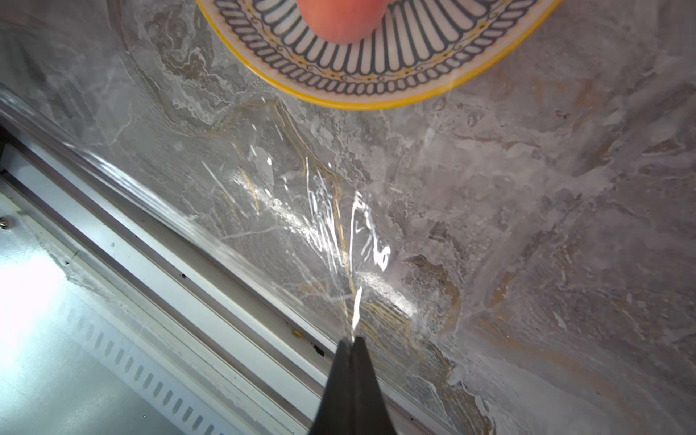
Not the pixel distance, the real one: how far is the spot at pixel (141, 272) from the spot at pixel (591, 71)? 13.1 in.
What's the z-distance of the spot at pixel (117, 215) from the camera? 7.7 in.
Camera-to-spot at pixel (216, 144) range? 6.9 in.
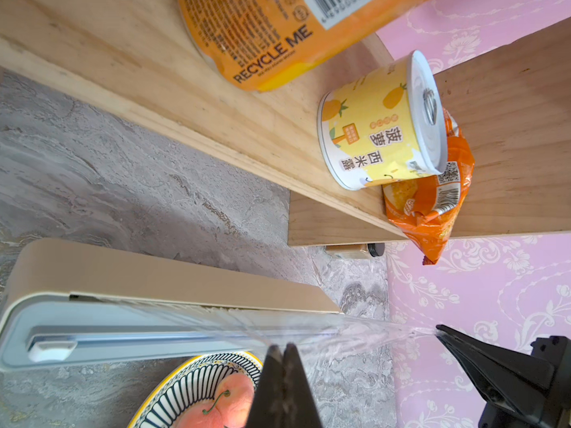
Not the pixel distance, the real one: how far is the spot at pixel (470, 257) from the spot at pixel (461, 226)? 19.4 in.
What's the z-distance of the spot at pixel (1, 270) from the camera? 8.5 in.
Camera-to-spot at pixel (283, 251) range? 18.0 in.
